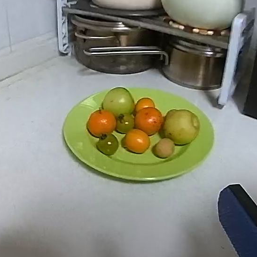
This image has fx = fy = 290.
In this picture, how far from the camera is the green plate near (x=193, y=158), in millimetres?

About 367 mm.

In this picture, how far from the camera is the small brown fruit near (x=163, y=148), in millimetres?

About 376 mm.

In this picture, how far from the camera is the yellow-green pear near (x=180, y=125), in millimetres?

About 388 mm.

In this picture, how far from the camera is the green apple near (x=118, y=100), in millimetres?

About 439 mm.

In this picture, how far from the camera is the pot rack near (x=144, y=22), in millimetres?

About 519 mm.

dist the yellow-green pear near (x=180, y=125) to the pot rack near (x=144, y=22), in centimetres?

approx 22.6 cm

